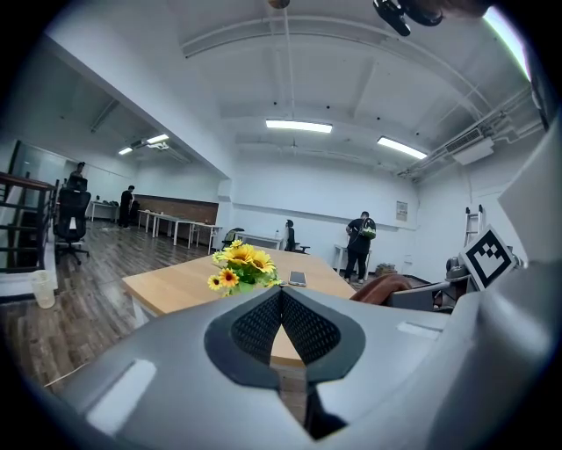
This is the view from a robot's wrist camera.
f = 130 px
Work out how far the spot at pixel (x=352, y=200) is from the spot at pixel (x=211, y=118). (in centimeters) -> 379.8 cm.
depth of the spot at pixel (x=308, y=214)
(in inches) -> 133.1 in.
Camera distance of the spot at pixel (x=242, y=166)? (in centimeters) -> 352.8 cm.
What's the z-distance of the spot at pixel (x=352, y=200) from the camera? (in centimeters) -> 321.3 cm.
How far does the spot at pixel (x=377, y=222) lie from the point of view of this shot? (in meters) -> 3.127 m.
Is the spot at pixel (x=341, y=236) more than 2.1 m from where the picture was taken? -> Yep.
